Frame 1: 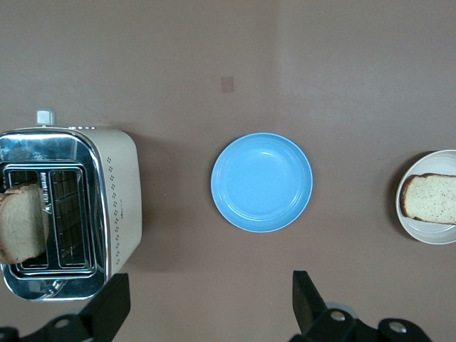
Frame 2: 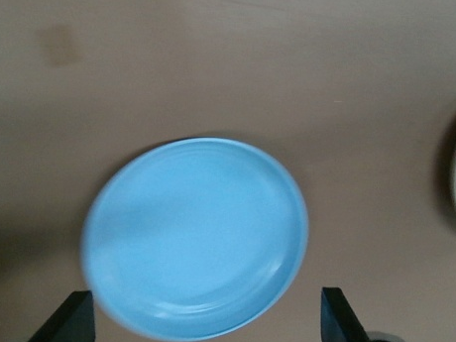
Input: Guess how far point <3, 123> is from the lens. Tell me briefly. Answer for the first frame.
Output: That's 20.8 inches.
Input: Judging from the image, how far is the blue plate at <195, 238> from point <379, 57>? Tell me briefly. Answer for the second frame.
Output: I'd say 9.8 inches.
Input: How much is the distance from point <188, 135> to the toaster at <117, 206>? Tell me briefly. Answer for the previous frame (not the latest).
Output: Roughly 7.8 inches.
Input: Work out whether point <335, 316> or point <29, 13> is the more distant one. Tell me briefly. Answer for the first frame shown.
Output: Point <29, 13>, by depth.
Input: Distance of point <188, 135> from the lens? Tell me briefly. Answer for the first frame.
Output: Point <188, 135> sits about 21.3 inches away.
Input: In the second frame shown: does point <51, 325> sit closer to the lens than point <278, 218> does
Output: yes
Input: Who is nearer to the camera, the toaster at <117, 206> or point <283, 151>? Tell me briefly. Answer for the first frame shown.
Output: The toaster at <117, 206> sits closer.
